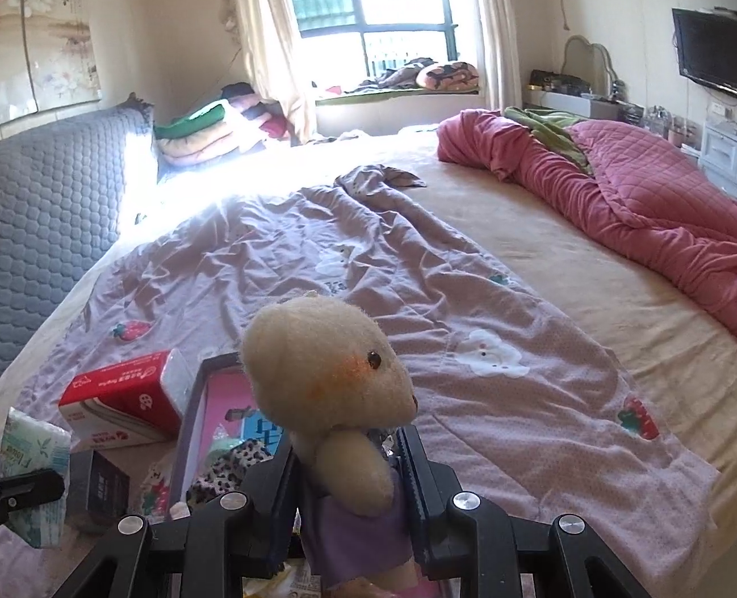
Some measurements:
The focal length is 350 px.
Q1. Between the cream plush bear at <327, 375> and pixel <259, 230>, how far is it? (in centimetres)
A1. Estimated: 73 cm.

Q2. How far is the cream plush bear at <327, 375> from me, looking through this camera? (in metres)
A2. Estimated at 0.08 m.

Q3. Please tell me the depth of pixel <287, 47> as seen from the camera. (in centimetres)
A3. Looks like 206 cm.

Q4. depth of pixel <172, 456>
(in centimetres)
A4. About 32 cm from the camera.

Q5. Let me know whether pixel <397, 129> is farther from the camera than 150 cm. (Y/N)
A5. Y

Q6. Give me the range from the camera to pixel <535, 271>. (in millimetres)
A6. Estimated at 545 mm.

